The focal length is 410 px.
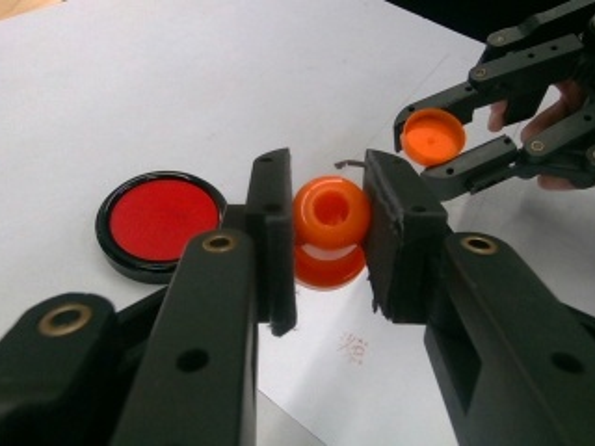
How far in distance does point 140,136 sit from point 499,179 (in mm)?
215

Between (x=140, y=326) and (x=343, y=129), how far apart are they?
10.24 inches

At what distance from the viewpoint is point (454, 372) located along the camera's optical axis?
0.073 m

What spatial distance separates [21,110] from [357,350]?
257 mm

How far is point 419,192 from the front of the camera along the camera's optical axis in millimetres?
88

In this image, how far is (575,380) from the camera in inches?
1.90

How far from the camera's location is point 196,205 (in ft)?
0.732

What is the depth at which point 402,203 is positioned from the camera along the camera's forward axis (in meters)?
0.084

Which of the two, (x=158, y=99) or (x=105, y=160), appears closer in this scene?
(x=105, y=160)

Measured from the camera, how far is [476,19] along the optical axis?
515mm

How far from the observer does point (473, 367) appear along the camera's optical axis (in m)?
0.072

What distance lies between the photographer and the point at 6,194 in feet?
0.721

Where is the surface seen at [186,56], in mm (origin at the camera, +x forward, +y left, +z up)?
(332, 91, 137)

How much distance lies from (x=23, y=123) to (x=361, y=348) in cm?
24.7

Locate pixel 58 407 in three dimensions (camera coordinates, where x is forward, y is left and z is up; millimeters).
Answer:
(46, 28, -21)

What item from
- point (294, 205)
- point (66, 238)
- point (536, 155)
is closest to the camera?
point (294, 205)

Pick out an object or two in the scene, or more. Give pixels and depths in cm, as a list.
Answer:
- orange stamp [330,244]: 10.0 cm

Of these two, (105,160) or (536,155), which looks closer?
(536,155)
